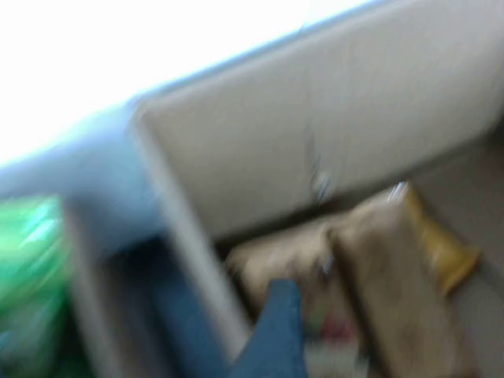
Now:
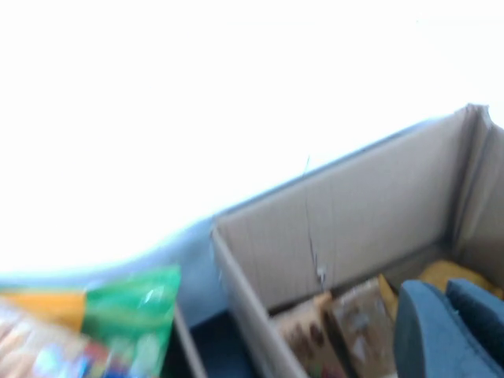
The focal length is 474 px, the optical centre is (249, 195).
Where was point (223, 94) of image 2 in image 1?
out of view
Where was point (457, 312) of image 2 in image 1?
on the gripper
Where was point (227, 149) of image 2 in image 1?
out of view
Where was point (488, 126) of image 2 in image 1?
out of view
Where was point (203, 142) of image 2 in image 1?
out of view
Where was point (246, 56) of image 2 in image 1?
out of view
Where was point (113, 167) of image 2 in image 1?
out of view
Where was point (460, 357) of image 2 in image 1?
on the gripper
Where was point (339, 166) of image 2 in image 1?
out of view
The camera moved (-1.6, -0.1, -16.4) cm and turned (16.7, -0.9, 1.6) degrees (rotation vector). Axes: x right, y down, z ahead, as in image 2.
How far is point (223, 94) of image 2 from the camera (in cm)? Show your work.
Same point in image 1: out of view, so can't triangulate
Depth ≈ 34.1 cm
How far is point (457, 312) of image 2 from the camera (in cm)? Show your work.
Same point in image 1: it moves with the camera, so can't triangulate
Depth ≈ 9.6 cm
